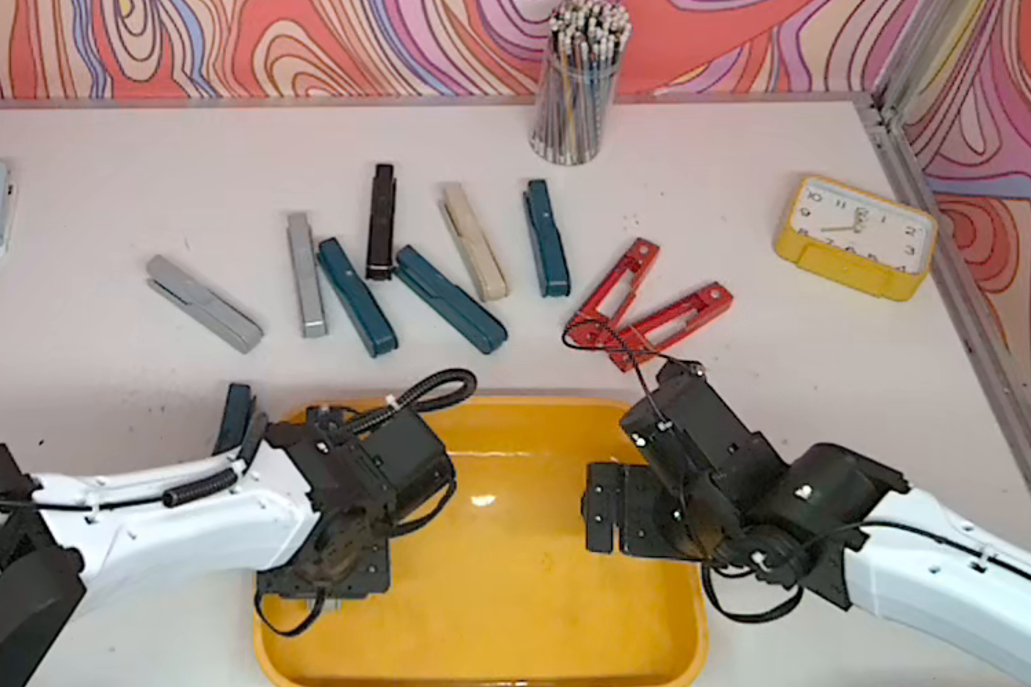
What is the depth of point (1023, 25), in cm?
104.6
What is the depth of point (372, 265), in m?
1.049
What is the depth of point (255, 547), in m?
0.575
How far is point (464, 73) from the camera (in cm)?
125.0
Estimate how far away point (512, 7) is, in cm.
118.0
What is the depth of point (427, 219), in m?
1.108
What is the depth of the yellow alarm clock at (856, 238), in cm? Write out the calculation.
Actual size ≈ 16.6 cm
Edges: (778, 211), (934, 264)
Size in pixels = √((934 − 778)² + (264 − 211)²) = 165 px
Focal length ≈ 1010 px
Depth = focal length × actual size ÷ size in pixels = 1010 × 16.6 ÷ 165 = 101.6 cm
